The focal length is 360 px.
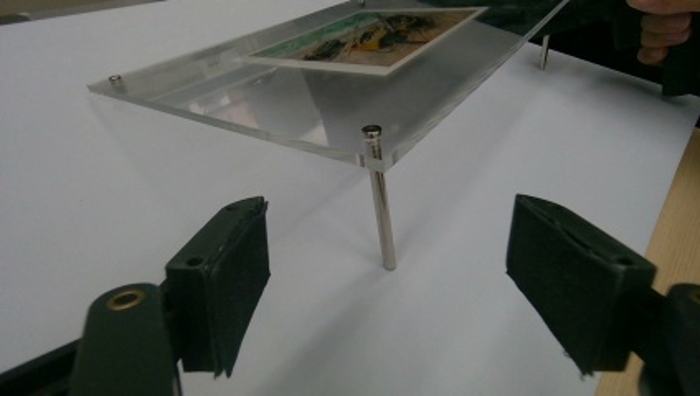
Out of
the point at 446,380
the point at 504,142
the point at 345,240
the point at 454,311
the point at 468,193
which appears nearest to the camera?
the point at 446,380

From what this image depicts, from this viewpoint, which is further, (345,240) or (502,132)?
(502,132)

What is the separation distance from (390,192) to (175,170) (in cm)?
12.9

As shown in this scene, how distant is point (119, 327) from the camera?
5.3 cm

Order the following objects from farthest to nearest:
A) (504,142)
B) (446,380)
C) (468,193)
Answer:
(504,142), (468,193), (446,380)

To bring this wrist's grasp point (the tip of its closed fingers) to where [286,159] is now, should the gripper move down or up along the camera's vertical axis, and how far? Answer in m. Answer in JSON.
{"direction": "up", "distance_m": 0.032}

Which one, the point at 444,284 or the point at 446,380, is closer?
the point at 446,380

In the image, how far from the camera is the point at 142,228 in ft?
0.593

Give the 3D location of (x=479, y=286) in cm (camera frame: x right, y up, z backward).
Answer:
(6.0, -4.1, -16.7)

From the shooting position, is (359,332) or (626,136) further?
(626,136)

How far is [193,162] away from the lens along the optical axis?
0.722ft

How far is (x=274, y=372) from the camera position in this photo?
0.442ft

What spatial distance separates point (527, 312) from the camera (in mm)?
158

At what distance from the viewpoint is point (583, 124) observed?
11.09 inches

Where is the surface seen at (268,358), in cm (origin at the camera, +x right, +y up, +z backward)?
(-3.2, -6.2, -13.8)

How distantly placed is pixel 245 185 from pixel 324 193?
0.153ft

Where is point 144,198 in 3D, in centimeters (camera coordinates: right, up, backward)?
(-11.3, 0.0, -19.6)

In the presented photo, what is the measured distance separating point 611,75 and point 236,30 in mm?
387

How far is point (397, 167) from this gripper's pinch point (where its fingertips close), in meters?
0.121

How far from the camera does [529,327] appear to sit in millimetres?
153

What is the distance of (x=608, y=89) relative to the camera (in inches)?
13.05

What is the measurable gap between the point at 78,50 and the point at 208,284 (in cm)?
37.1

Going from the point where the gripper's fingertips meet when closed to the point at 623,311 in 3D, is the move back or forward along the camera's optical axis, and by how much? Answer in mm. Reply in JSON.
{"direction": "back", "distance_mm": 47}

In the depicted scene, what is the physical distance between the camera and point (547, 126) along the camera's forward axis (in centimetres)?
27.6

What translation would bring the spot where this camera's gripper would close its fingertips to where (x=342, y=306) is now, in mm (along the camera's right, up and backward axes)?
(-13, -40, -43)

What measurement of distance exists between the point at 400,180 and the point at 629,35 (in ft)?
0.788

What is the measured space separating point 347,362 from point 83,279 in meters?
0.122
